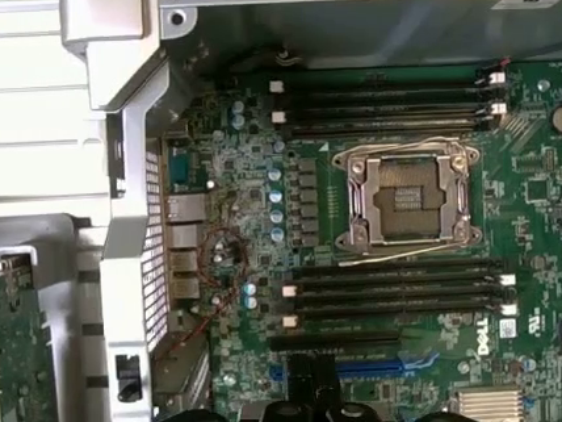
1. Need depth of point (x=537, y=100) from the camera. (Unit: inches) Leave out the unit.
14.2
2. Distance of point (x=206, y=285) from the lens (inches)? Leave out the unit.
14.1
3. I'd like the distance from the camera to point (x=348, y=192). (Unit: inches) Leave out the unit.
14.0
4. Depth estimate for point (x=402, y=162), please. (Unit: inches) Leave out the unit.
14.1
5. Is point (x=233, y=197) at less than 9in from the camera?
No.
